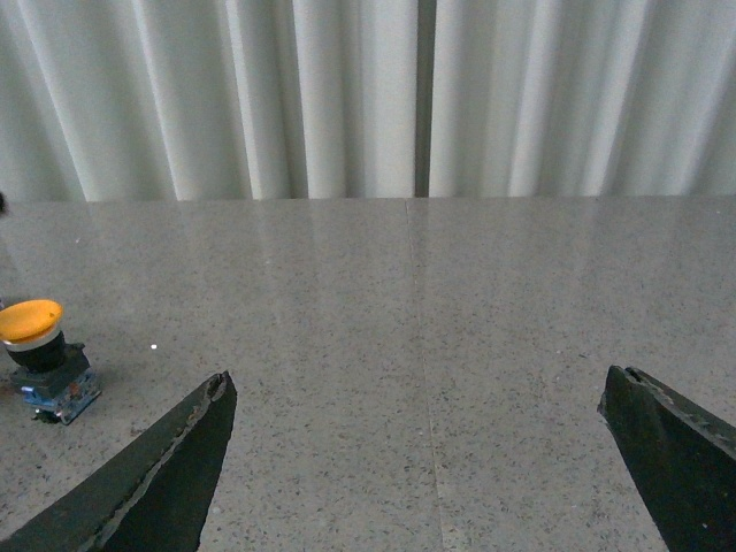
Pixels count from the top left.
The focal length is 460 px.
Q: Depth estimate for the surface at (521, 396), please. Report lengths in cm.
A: That's 32.0 cm.
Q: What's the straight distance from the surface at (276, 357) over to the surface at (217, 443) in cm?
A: Around 27.2 cm.
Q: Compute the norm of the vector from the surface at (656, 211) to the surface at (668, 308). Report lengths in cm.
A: ~26.2 cm
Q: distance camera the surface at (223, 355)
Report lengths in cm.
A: 36.0 cm, roughly.
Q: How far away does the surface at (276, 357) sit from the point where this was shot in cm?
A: Roughly 35.8 cm from the viewpoint.
